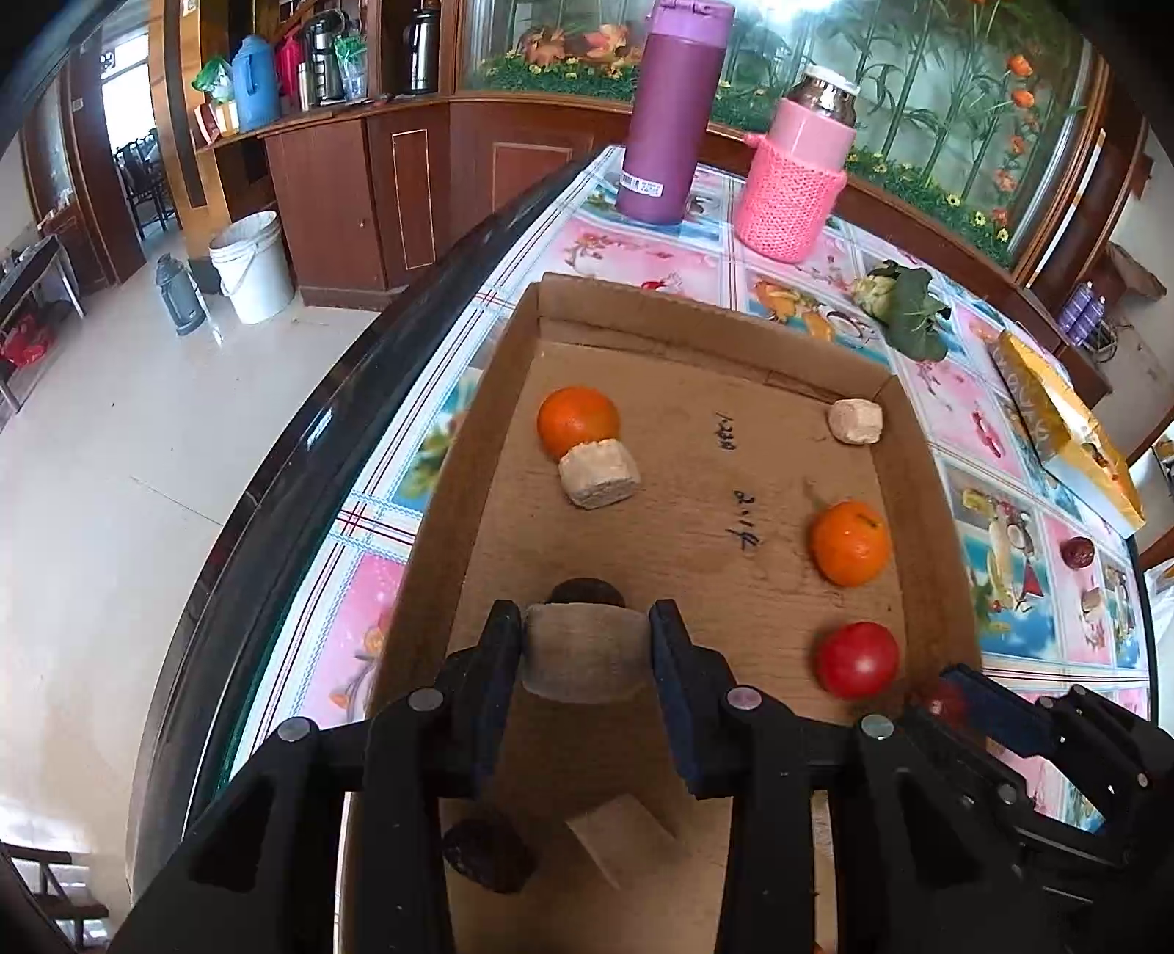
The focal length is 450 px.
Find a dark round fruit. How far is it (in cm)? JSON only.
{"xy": [585, 589], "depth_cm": 13.7}
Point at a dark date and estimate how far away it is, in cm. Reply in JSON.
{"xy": [489, 852], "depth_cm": 9.5}
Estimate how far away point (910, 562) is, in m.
0.172
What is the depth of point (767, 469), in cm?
19.6
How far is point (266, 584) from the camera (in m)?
0.142
